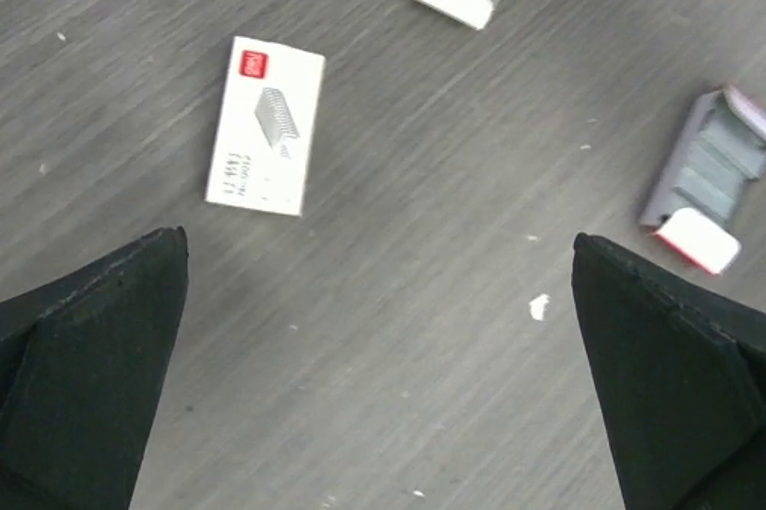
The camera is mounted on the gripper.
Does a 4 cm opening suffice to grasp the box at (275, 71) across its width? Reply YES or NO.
YES.
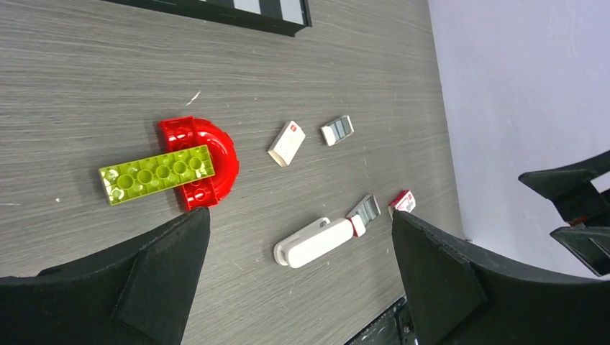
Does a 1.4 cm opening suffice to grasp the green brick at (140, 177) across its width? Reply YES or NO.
NO.
